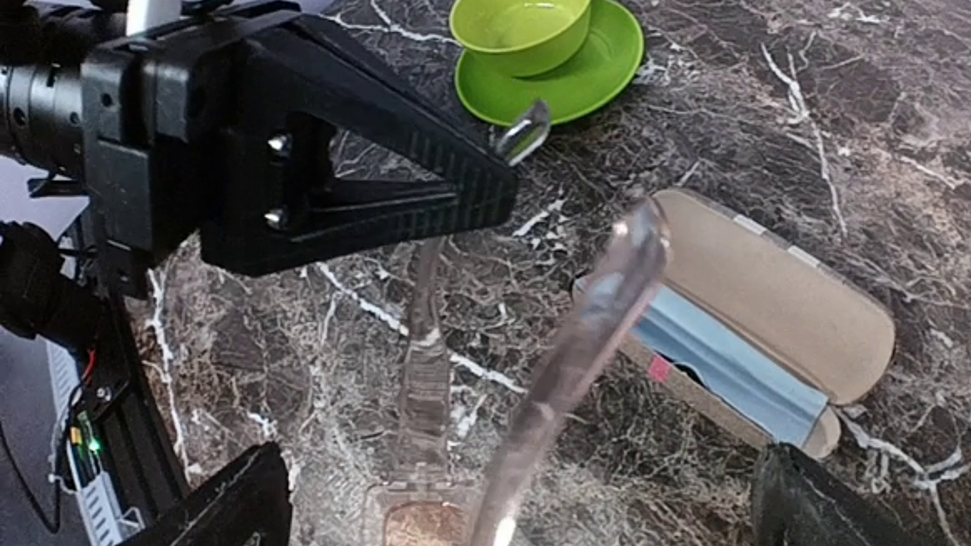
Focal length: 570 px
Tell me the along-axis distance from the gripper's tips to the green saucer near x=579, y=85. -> 0.355 metres
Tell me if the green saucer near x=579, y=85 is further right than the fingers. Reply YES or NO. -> YES
